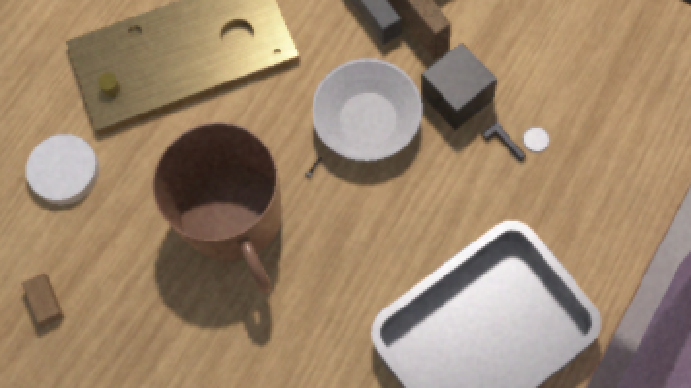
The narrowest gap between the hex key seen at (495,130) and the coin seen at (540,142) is 0.6 centimetres.
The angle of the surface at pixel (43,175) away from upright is 90°.
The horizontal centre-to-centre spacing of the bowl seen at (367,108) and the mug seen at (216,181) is 14.0 centimetres.
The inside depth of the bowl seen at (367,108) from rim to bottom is 2.2 centimetres.
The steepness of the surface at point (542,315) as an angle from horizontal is 0°.
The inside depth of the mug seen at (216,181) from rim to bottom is 7.8 centimetres.
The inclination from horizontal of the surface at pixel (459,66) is 0°.
